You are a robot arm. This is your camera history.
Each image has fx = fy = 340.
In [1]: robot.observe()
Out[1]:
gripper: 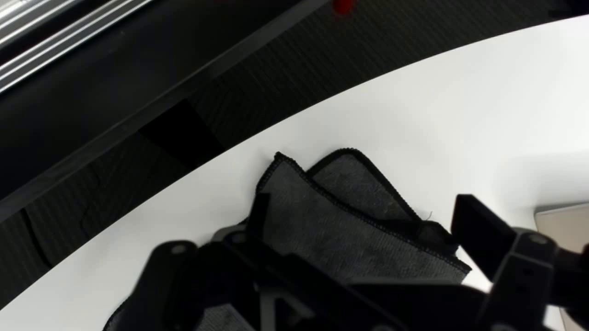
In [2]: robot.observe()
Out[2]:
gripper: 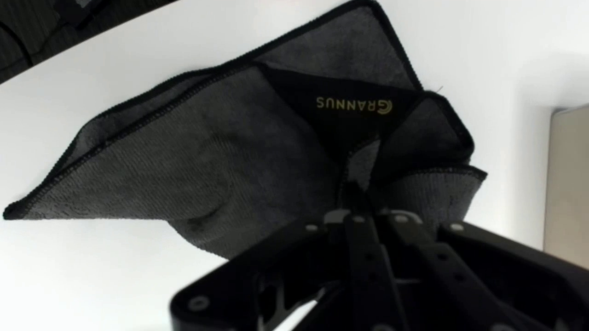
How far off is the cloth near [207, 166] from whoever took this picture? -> The cloth near [207, 166] lies at roughly 21.8 cm from the camera.
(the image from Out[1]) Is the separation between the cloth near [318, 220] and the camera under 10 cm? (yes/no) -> no
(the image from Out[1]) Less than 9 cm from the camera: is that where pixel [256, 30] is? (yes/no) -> no
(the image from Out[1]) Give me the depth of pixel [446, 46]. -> The camera sees pixel [446, 46] at a depth of 114.1 cm.
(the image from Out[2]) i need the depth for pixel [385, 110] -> Seen from the camera, pixel [385, 110] lies at a depth of 21.8 cm.
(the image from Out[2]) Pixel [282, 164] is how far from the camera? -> The distance between the lens and pixel [282, 164] is 22.3 cm.
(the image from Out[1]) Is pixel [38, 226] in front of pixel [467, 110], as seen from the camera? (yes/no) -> no
